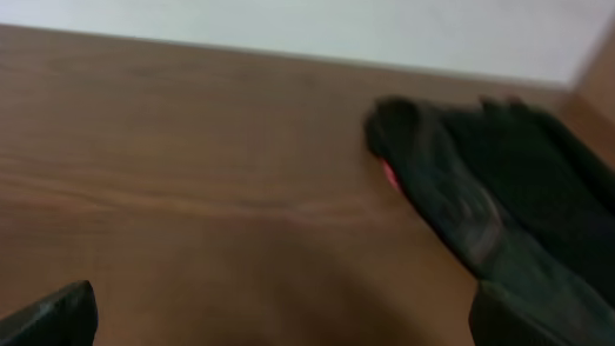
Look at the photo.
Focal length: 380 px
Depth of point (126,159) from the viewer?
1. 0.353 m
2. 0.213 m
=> 1
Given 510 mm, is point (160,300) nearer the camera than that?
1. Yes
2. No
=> 1
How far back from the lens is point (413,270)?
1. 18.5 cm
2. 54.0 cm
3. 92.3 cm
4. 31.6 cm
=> 4
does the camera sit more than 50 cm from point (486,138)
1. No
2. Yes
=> 1
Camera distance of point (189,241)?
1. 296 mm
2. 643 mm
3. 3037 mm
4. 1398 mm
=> 1
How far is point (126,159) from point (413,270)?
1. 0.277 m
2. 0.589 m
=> 1
